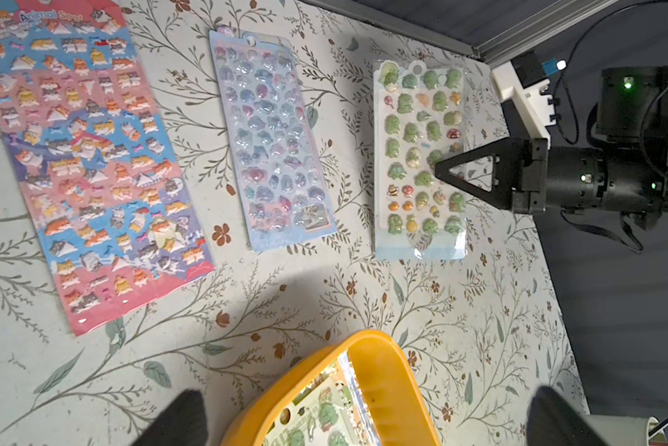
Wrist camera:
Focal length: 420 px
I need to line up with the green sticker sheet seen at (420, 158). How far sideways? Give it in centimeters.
That's 5.9 cm right.
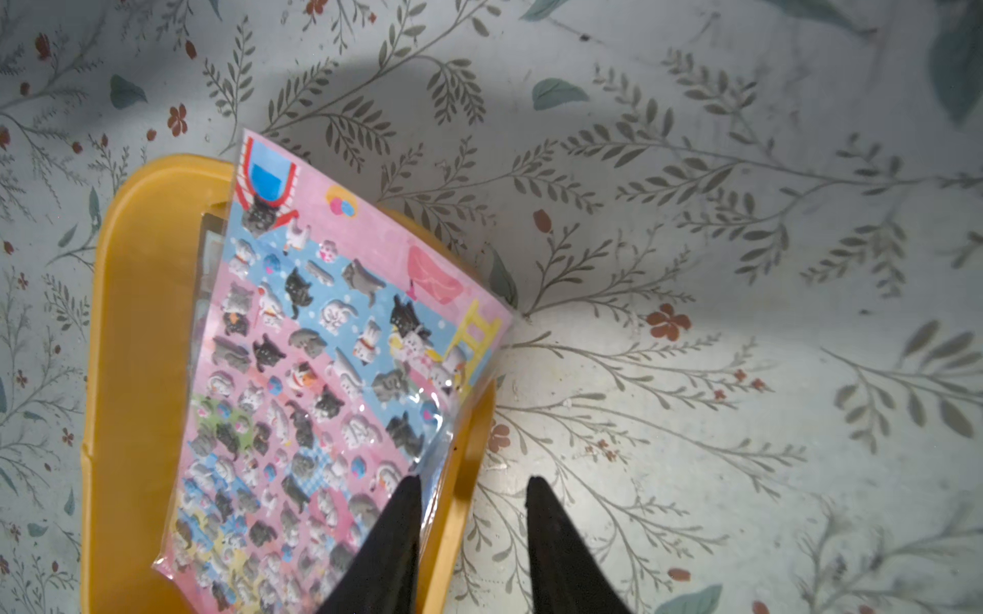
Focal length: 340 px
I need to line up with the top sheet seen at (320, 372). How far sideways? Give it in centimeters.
That's 5.3 cm left.
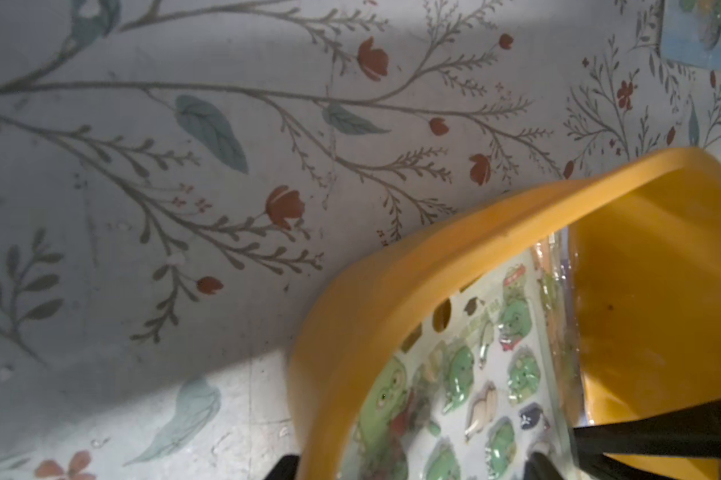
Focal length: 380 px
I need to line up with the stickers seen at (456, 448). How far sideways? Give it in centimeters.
That's 1.4 cm right.
